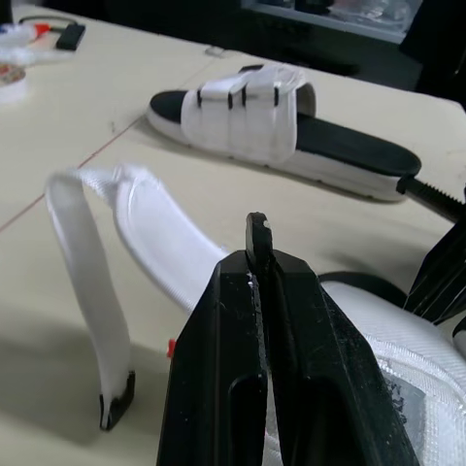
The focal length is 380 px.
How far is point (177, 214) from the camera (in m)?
0.13
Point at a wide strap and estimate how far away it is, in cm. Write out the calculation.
Position in the image: (242, 116)
Opposite edges: (248, 71), (248, 159)
Size in the image = 159 - 71 = 88 px
Real size ≈ 7.8 cm
Distance = focal length * real size / size in the image = 380 * 7.8 / 88 = 33.7 cm
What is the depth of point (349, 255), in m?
0.27
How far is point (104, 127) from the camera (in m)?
0.39
